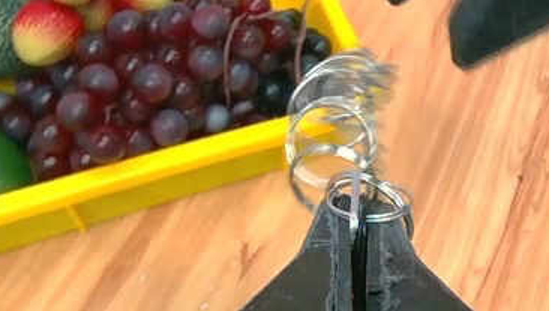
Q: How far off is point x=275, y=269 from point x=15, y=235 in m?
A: 0.146 m
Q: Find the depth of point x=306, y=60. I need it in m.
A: 0.393 m
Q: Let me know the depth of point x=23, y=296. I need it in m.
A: 0.388 m
